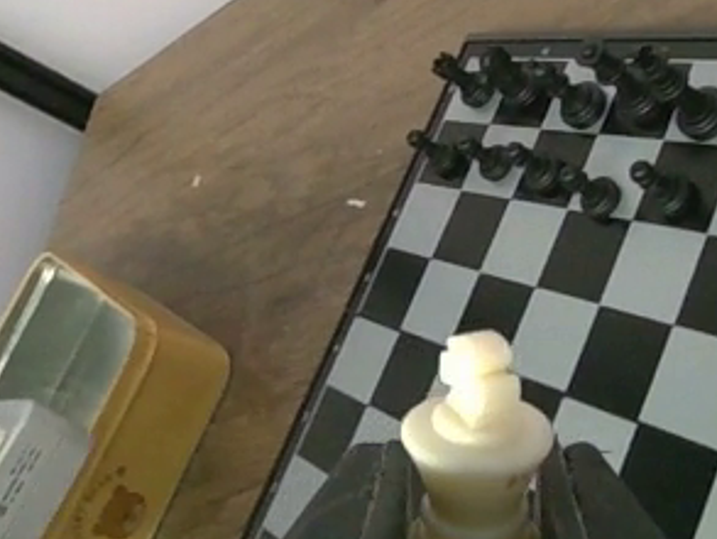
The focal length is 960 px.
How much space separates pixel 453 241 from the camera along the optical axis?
39.4cm

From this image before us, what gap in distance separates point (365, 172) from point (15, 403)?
0.242 metres

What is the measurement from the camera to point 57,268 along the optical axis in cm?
62.6

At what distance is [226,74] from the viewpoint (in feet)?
2.209

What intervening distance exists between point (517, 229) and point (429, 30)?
0.176m

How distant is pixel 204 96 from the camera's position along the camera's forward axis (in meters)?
0.685

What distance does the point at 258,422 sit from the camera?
0.479m

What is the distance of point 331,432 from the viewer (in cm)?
40.6

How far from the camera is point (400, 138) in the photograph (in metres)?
0.483

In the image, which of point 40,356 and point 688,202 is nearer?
point 688,202

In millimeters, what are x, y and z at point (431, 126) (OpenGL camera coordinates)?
(35, 67, -440)

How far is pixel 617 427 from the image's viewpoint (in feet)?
0.983

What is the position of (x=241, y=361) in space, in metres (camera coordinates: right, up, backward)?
(-0.059, -0.046, -0.511)

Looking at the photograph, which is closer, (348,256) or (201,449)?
(348,256)

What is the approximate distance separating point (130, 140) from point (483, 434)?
70.0 cm

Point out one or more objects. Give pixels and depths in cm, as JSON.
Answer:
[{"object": "cream king", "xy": [478, 429], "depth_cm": 9.2}]

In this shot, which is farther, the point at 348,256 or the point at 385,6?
the point at 385,6

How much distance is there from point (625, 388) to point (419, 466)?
22.5cm
